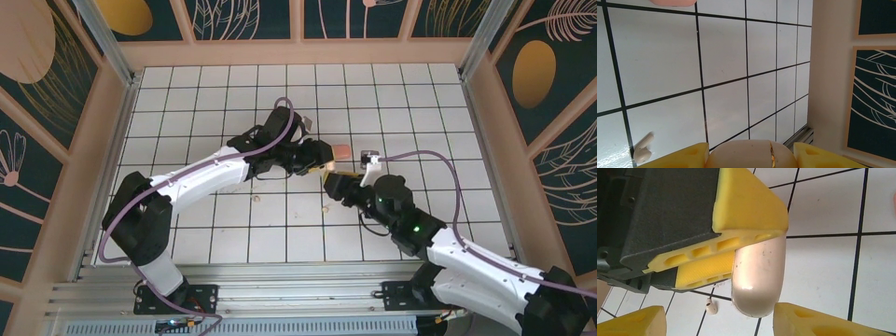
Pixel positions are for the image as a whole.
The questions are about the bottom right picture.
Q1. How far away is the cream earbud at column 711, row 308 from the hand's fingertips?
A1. About 25.7 centimeters from the cream earbud at column 711, row 308.

